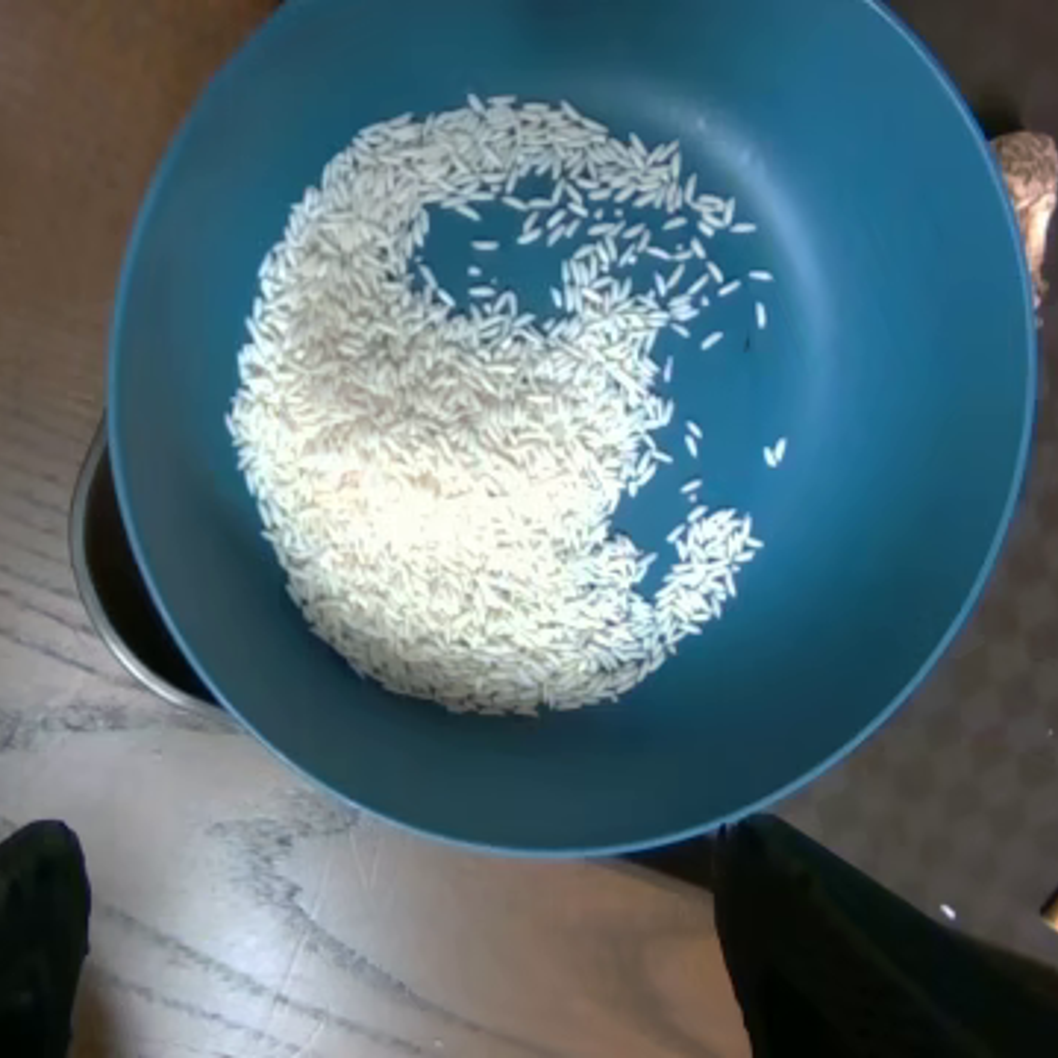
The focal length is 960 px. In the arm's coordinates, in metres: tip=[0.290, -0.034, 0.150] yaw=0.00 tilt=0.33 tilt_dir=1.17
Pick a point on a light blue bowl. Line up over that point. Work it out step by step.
Light blue bowl: pixel (797, 89)
Where the gripper would land: (324, 577)
Error right in the image ≈ 0.107 m
Error up in the image ≈ 0.116 m
Image right, in the arm's axes = (cos(yaw), sin(yaw)) = (cos(0.00), sin(0.00)) = (1.000, 0.000)
Image up, in the arm's axes = (-sin(yaw), cos(yaw)) = (0.000, 1.000)
Move = error right × image right + error up × image up = 0.107 × (1.000, 0.000) + 0.116 × (0.000, 1.000) = (0.107, 0.116) m
Goal = tip + move = (0.290, -0.034) + (0.107, 0.116) = (0.397, 0.082) m
Length of the move = √(0.107² + 0.116²) = 0.158 m
Lined up already (within 0.02 m)? 0.158 ≥ 0.02, so no
